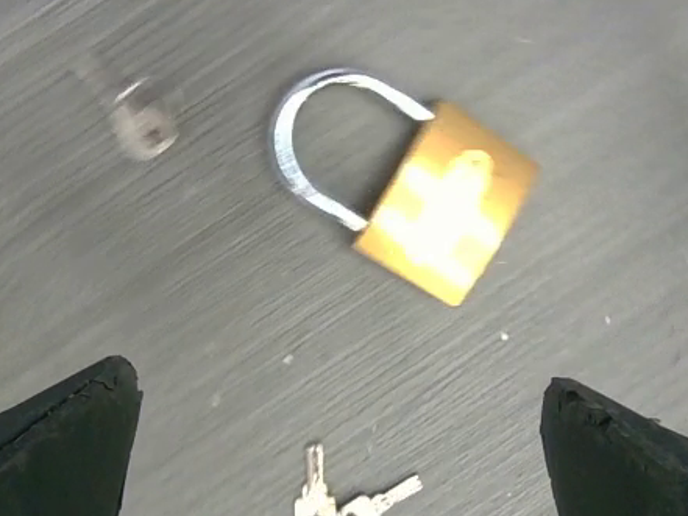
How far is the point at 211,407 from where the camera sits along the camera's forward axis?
0.279 metres

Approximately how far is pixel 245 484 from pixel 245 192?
12.5 cm

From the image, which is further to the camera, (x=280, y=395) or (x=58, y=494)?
(x=280, y=395)

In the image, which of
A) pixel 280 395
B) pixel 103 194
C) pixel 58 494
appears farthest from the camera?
pixel 280 395

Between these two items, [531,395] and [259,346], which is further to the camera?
[531,395]

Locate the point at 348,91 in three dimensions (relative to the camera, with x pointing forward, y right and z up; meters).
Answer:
(0.267, 0.002, 0.064)

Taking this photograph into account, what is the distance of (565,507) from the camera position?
5.08 inches

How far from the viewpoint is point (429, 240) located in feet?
0.868

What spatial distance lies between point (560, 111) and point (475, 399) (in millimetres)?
129

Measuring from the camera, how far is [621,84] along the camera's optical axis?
0.284m

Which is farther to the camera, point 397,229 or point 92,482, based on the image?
point 397,229

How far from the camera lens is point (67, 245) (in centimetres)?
25.9

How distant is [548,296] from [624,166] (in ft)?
0.212

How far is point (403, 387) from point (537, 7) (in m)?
0.165

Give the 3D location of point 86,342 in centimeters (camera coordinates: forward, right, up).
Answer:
(26.6, -10.2, -3.4)

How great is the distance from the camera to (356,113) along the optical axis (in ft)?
0.882

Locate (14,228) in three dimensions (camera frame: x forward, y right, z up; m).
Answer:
(0.255, -0.123, 0.011)

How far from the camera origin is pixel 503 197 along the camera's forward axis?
10.47 inches

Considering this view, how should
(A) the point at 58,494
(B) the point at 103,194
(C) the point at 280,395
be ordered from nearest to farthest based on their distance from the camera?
(A) the point at 58,494
(B) the point at 103,194
(C) the point at 280,395

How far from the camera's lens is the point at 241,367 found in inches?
10.94

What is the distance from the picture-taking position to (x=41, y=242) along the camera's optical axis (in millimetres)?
258

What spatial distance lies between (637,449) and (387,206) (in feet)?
0.558

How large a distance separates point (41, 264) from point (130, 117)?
66 millimetres
